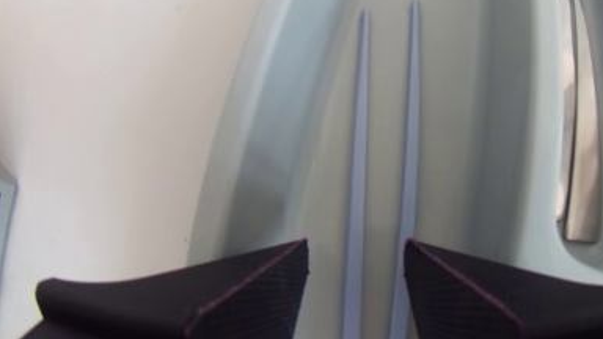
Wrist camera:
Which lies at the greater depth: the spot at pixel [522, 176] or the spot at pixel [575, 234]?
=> the spot at pixel [575, 234]
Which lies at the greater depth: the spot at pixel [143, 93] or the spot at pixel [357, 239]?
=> the spot at pixel [143, 93]
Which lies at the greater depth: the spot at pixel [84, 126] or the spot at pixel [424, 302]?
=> the spot at pixel [84, 126]
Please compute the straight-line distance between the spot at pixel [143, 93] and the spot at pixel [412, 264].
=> 14.9 centimeters
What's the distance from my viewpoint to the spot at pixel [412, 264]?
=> 9.2 centimeters
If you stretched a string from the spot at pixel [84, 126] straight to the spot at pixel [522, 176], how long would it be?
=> 20.4 centimeters
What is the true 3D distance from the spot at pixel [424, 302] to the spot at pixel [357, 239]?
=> 4.8 centimeters
